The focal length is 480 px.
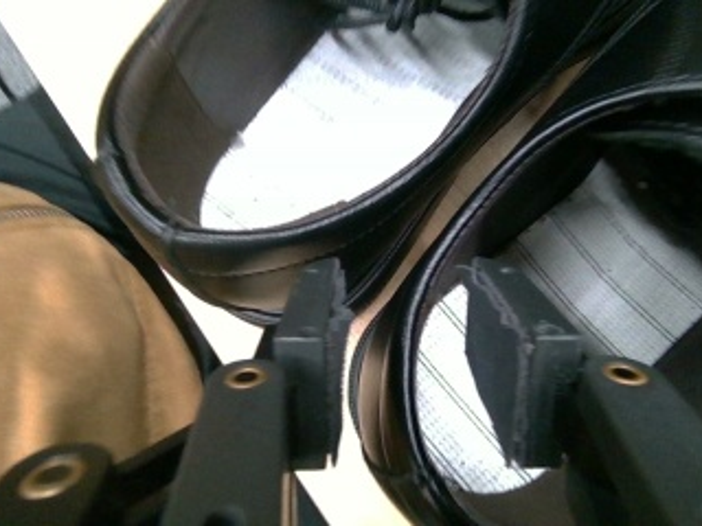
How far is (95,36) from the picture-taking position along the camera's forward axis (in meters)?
0.222

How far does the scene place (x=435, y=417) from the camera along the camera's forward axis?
0.176 m

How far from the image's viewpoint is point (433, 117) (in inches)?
6.54

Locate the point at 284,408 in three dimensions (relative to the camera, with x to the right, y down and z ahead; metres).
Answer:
(-0.009, 0.020, 0.064)

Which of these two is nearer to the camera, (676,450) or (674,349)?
(676,450)

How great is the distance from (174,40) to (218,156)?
1.85 inches

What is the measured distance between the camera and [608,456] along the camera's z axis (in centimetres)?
5.7

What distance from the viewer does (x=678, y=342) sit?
6.40 inches

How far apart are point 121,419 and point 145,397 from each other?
17mm

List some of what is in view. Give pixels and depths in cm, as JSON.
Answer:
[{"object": "tan sleeve", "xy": [12, 329], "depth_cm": 21.2}]

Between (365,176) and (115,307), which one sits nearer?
(365,176)

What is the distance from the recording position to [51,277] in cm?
23.4

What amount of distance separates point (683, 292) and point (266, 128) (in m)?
0.159

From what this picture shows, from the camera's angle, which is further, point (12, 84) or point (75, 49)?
point (12, 84)

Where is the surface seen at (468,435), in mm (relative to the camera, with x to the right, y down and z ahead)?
(43, 63, 172)

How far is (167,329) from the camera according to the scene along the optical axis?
267 mm

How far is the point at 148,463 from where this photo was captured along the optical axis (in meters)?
0.064
